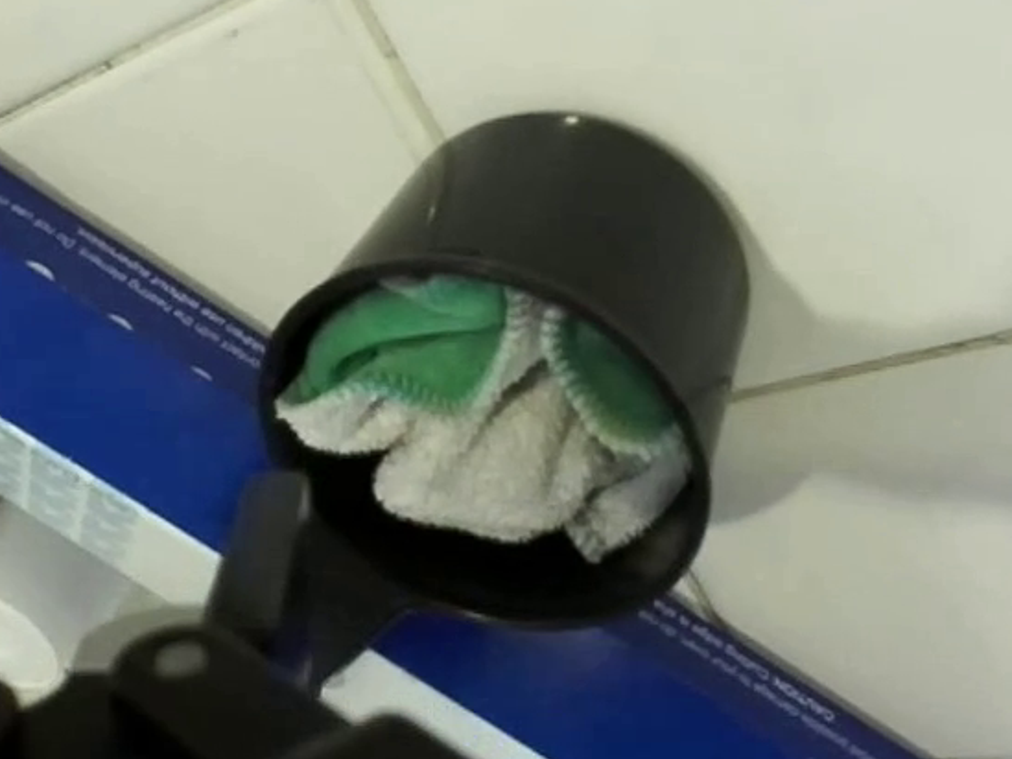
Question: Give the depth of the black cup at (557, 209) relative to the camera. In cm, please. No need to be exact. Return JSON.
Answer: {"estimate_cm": 22}

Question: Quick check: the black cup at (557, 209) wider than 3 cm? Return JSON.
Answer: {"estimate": true}

